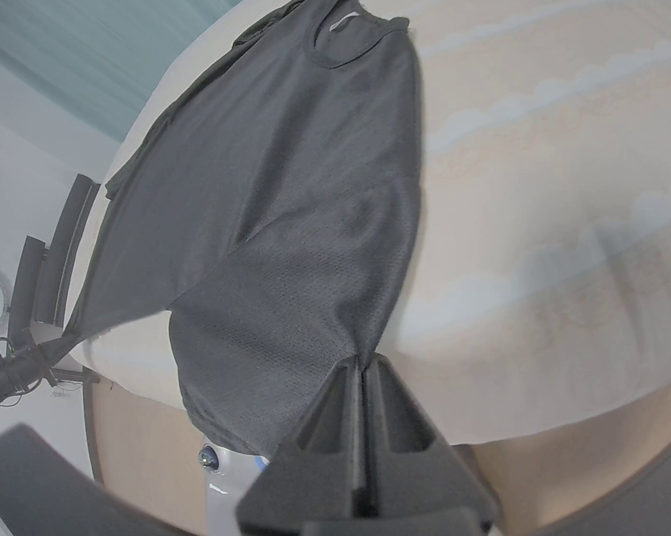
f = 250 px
<question>Estimate depth: the point at (x=185, y=155). I need it in inches. Roughly is fine. Digits only.</question>
<answer>9</answer>
<question>Estimate the camera's range to the point at (x=283, y=124). I need it in inches. Roughly is fine. Digits only.</question>
<answer>6</answer>
<question>The point at (x=141, y=163) — depth? I need it in inches. Roughly is fine. Digits only.</question>
<answer>14</answer>
<question>Give me the depth of the point at (x=493, y=19). I need it in inches. Roughly is fine. Digits only.</question>
<answer>4</answer>
<question>distance from camera to the point at (x=401, y=86)? I need it in inches. Roughly is fine. Digits only.</question>
<answer>5</answer>
<question>I'd like the distance from the camera to the point at (x=158, y=67). I need it in inches. Roughly is fine. Digits only.</question>
<answer>46</answer>
